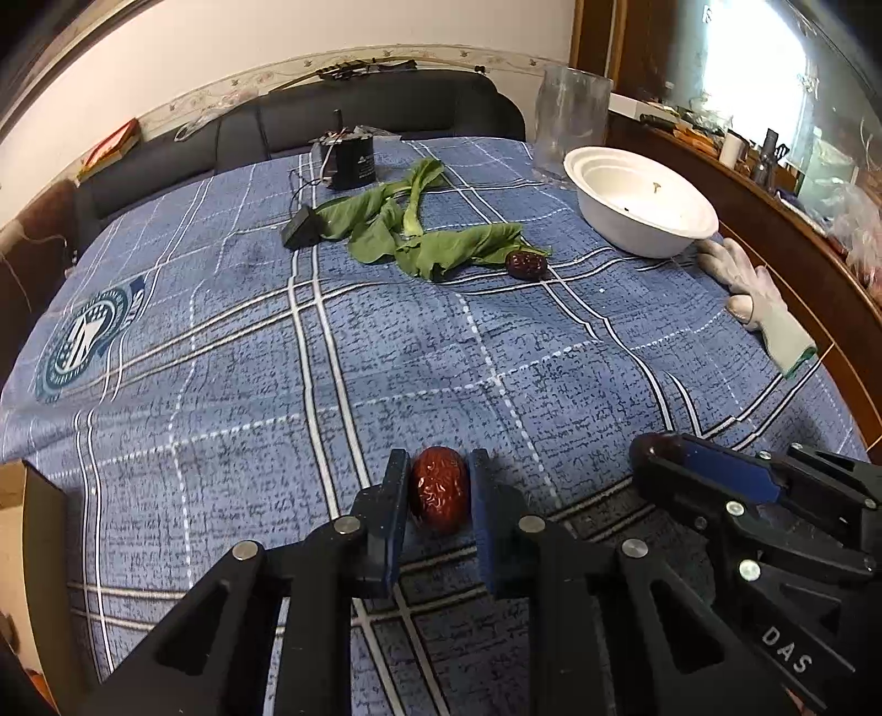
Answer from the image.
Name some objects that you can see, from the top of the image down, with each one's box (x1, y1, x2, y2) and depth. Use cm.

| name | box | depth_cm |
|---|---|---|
| clear plastic pitcher | [534, 65, 612, 185] | 26.4 |
| black sofa | [76, 69, 525, 255] | 85.5 |
| black electronic device | [318, 109, 376, 191] | 27.7 |
| white bowl | [564, 147, 719, 258] | 26.7 |
| green leafy vegetable | [403, 158, 444, 237] | 29.6 |
| green leafy vegetable | [317, 184, 391, 240] | 23.8 |
| green leafy vegetable | [347, 197, 404, 264] | 22.4 |
| black electronic device | [281, 204, 322, 251] | 22.1 |
| green leafy vegetable | [395, 223, 527, 280] | 20.2 |

